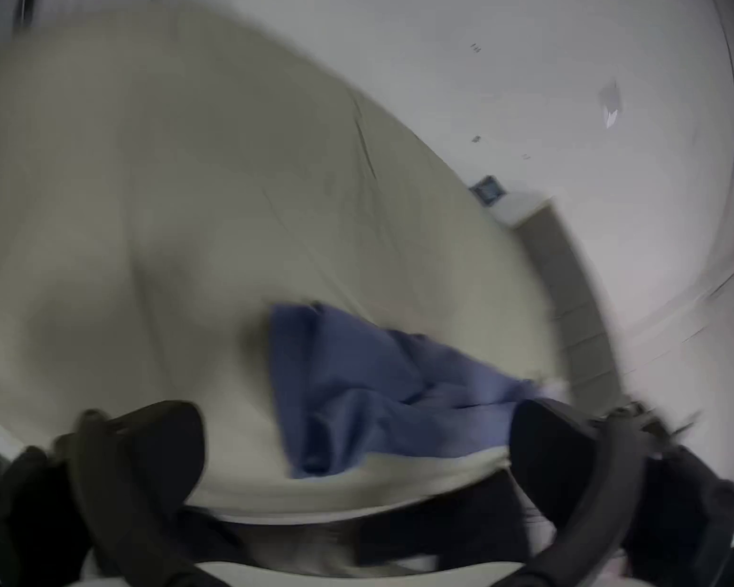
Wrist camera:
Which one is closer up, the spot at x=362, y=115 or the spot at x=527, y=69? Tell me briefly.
The spot at x=362, y=115, I think.
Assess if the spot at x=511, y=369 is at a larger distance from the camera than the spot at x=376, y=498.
yes
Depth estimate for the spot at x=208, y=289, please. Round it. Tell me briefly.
Estimated at 18 cm.
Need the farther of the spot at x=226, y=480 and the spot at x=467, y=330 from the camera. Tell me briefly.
I'd go with the spot at x=467, y=330.
